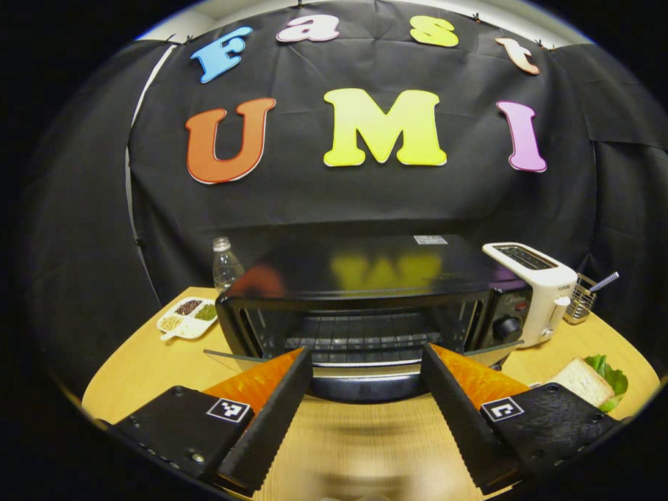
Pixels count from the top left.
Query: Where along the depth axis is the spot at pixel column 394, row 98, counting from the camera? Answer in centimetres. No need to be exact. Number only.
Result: 49
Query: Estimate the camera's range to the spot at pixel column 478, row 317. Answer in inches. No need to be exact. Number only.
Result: 7
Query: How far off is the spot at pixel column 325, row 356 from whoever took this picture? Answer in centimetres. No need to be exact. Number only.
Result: 29
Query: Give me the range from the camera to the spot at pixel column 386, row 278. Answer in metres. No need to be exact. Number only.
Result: 0.21
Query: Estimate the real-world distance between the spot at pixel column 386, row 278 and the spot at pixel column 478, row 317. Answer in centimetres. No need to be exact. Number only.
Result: 10
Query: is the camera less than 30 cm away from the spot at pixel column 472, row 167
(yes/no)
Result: No.
